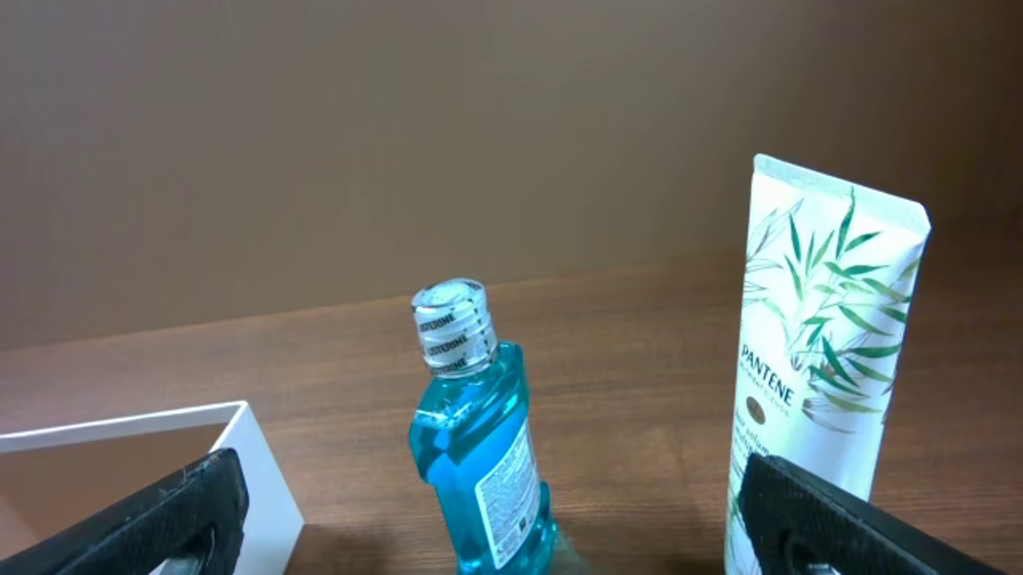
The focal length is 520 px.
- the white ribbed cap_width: 3cm
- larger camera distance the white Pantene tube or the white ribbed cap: the white ribbed cap
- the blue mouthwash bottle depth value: 21cm
